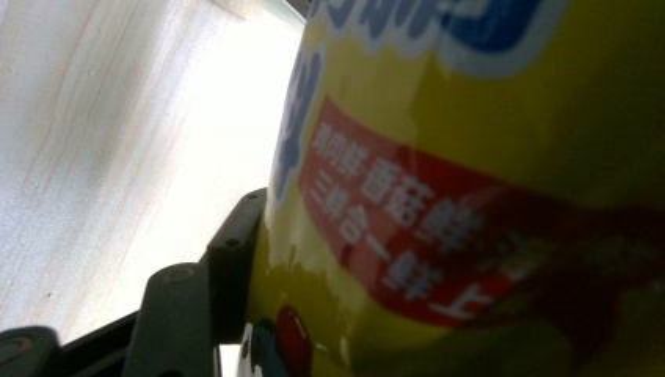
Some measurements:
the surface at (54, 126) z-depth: 13.5 centimeters
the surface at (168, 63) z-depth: 15.8 centimeters
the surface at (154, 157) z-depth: 17.5 centimeters
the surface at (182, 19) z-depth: 15.4 centimeters
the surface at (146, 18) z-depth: 14.2 centimeters
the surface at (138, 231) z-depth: 18.9 centimeters
